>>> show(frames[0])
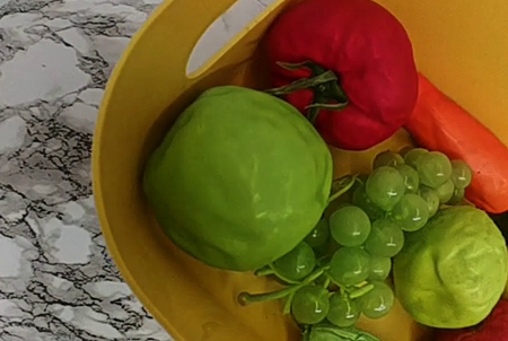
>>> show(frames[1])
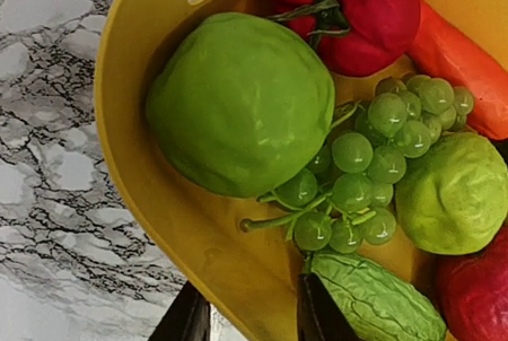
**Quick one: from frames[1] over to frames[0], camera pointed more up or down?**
Up

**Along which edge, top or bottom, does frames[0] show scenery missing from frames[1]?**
Top

